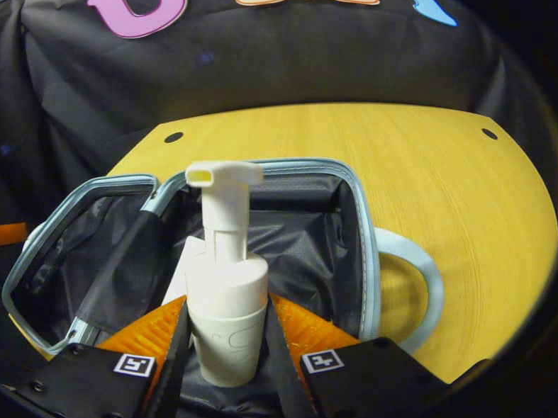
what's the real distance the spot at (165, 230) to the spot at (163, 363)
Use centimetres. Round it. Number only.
23
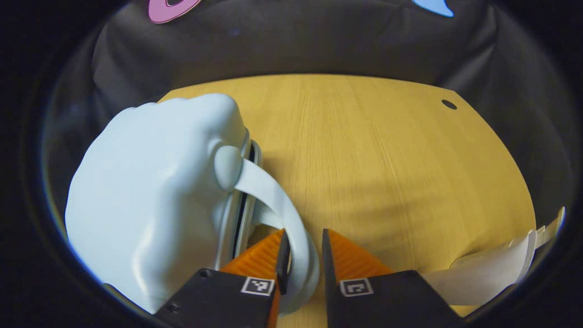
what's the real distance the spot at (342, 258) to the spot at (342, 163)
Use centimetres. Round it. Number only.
19
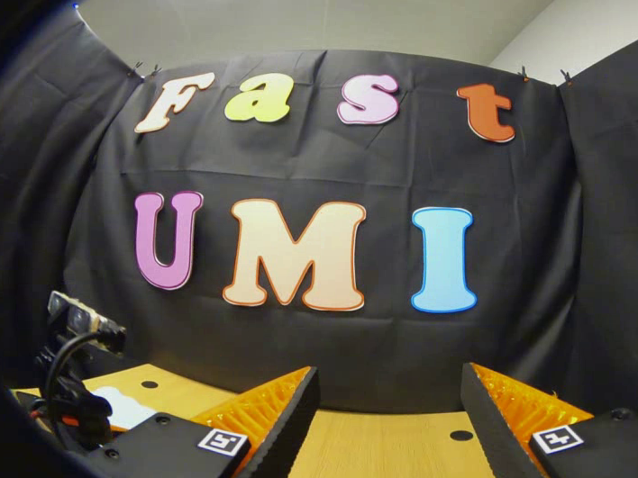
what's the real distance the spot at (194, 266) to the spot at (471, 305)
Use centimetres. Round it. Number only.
78
